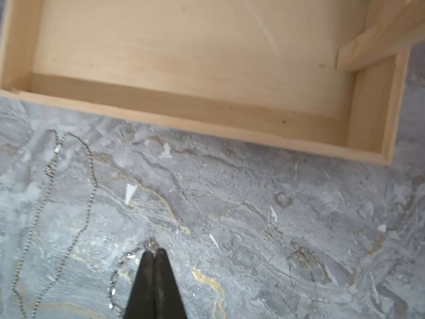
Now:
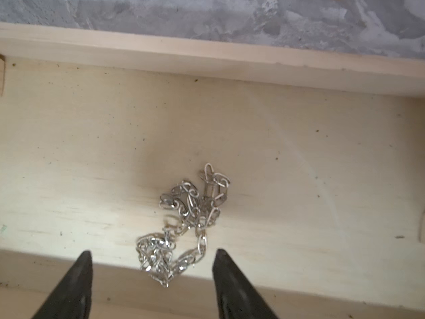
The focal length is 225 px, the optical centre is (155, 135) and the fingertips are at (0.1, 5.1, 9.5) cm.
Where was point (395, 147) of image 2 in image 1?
[321, 3]
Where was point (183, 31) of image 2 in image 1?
out of view
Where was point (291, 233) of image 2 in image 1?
[244, 63]
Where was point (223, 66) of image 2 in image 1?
out of view
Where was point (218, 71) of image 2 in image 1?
out of view
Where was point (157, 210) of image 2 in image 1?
[154, 48]
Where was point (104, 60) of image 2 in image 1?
out of view
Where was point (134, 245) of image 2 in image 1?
[137, 72]
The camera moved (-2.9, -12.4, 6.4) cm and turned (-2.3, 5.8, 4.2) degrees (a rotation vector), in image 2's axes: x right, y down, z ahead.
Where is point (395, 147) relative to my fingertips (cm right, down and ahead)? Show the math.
Match in image 1: (321, 3)
Lens distortion: small, but non-square pixels can throw off triangulation
Estimated depth ≈ 12.8 cm
Right of the camera = (x − centre x) × depth / focal length = (395 − 155) × 12.8 / 225 = 13.7 cm
Down from the camera = (y − centre y) × depth / focal length = (147 − 135) × 12.8 / 225 = 0.7 cm
Offset = (right, down, depth) − fingertips = (13.7, 0.7, 12.8) − (0.1, 5.1, 9.5) = (13.6, -4.4, 3.3) cm
Would closing now pinch that exact spot? no
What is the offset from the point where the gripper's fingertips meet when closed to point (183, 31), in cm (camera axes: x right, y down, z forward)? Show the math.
Match in image 1: out of view, so can't triangulate
Estimated depth ≈ 13.7 cm
Right of the camera ≈ 1.7 cm
Down from the camera ≈ -5.9 cm
Offset = (right, down, depth) − fingertips = (1.7, -5.9, 13.7) − (0.1, 5.1, 9.5) = (1.6, -11.0, 4.2) cm
Would closing now pinch that exact spot? no
